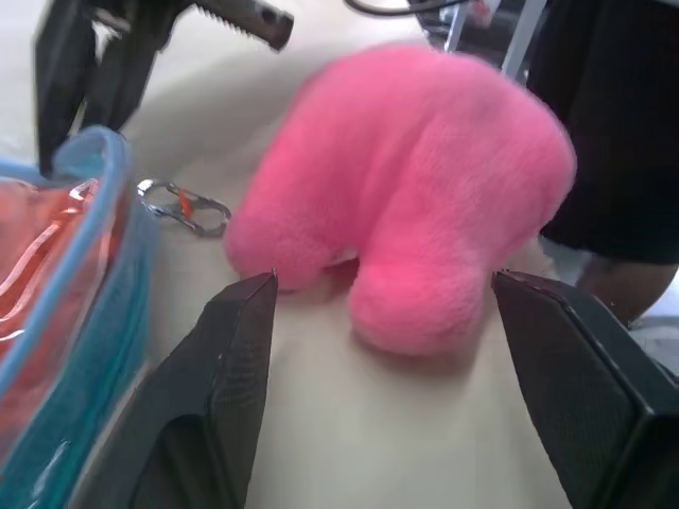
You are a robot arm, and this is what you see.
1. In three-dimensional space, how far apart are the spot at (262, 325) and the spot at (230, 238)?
49 mm
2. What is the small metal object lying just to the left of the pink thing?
It is a silver carabiner-style clip with a bit of orange on it.
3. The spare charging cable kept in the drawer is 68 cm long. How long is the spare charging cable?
68 cm
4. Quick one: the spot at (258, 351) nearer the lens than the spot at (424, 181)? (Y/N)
Y
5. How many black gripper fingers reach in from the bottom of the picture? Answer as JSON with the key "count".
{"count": 2}
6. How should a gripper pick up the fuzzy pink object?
Close the fingers gently around its middle, since it is soft and will squash as it is squeezed.
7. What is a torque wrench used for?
It is used to tighten a bolt or nut to a set amount of turning force.
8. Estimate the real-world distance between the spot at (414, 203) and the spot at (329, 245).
29 mm
